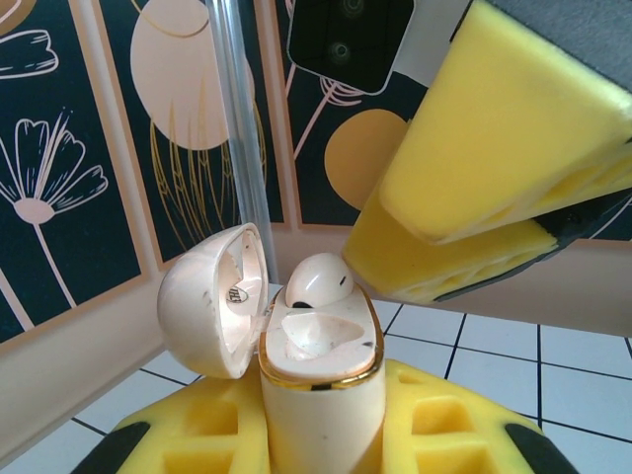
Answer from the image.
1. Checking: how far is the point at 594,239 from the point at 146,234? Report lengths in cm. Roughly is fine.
66 cm
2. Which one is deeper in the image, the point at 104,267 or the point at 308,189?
The point at 308,189
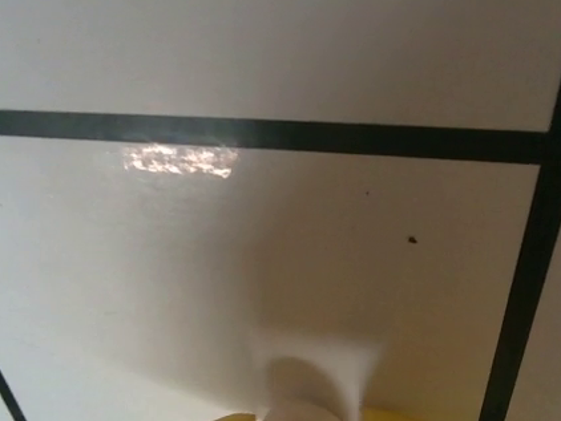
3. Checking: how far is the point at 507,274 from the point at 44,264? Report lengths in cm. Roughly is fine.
7 cm
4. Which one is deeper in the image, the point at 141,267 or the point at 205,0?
The point at 141,267
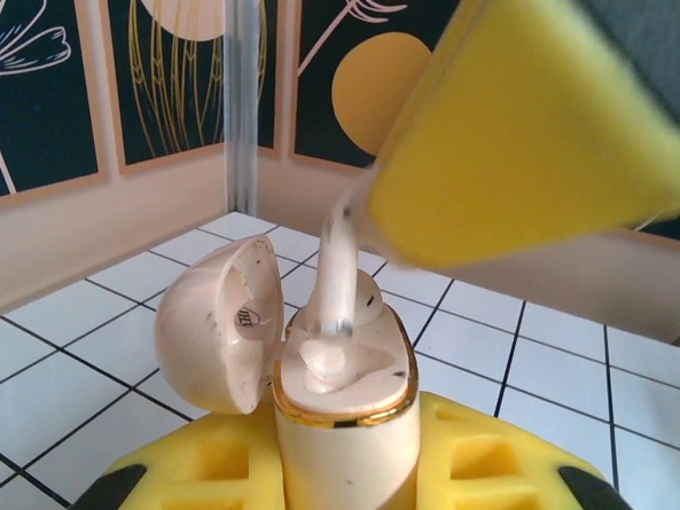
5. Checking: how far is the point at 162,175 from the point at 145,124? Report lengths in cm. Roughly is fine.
8 cm
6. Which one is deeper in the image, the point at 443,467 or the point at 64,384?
The point at 64,384
